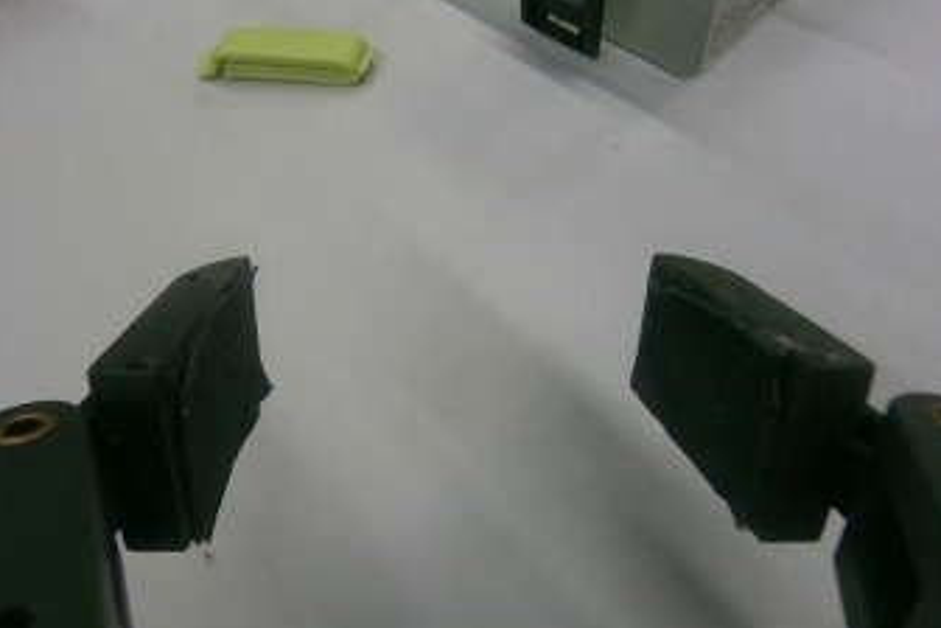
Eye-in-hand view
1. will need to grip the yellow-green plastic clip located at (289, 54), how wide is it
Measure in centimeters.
1.6
